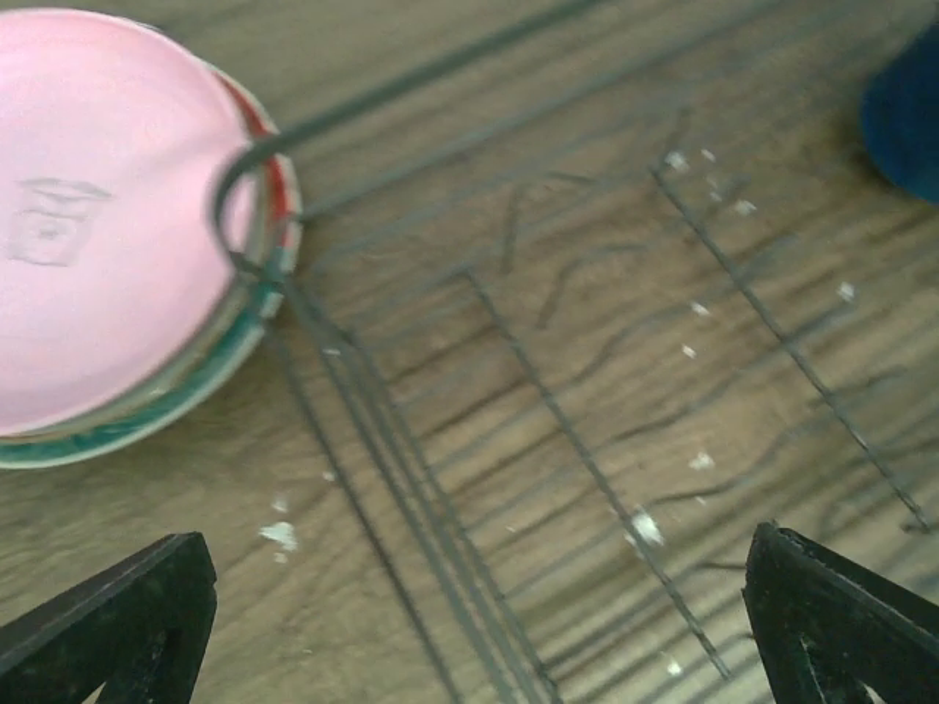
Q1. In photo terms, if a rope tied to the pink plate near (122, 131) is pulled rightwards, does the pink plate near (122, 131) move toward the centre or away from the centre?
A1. toward the centre

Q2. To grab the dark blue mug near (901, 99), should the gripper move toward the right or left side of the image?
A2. right

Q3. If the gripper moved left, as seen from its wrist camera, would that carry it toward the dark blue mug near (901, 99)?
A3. no

